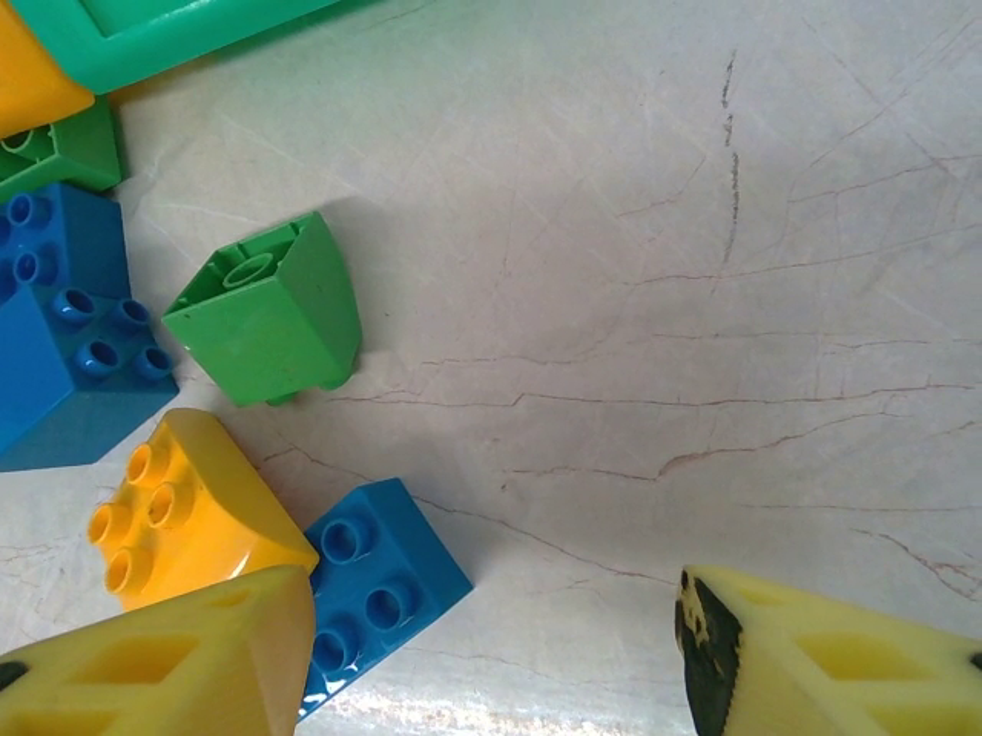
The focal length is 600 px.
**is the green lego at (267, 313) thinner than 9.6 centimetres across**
yep

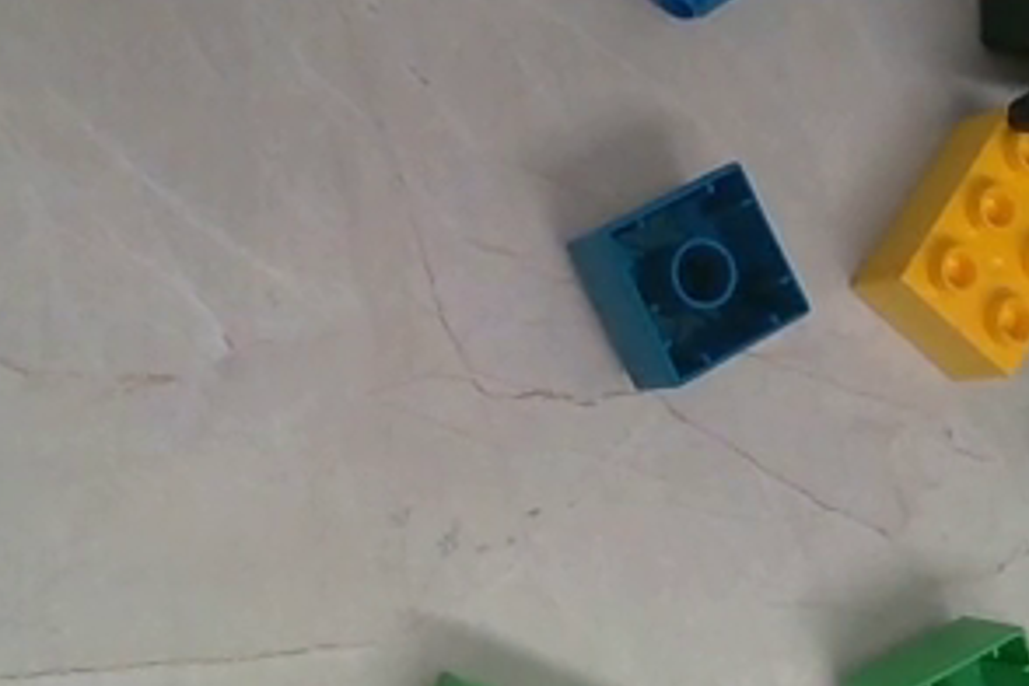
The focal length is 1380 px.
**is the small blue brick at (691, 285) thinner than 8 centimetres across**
yep

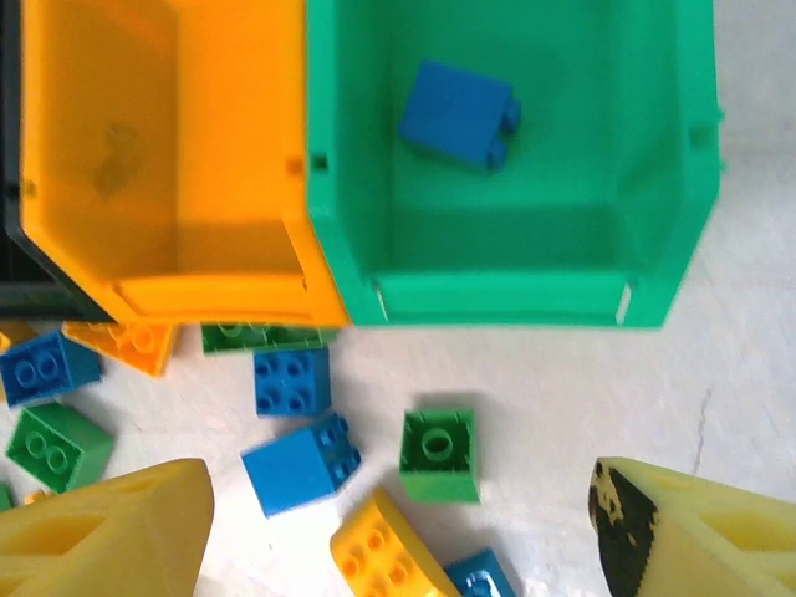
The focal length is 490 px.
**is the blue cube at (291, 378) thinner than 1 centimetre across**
nope

